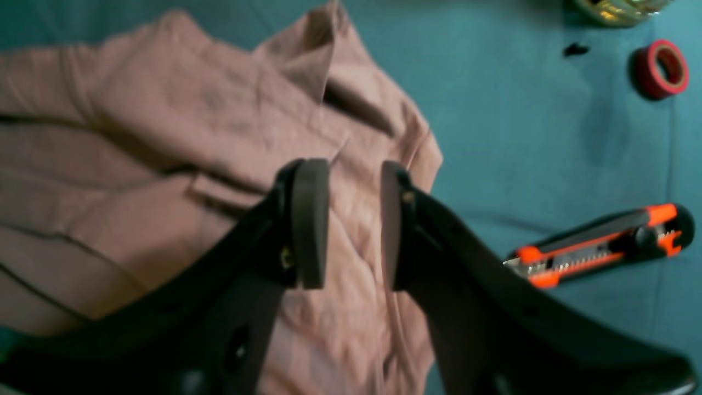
The orange box cutter appears at a camera distance of 22.6 centimeters.
The real width of the red tape roll is roughly 4.3 centimeters.
The depth of the red tape roll is 25.0 centimeters.
The camera sees the wrinkled shirt at a depth of 20.1 centimeters.
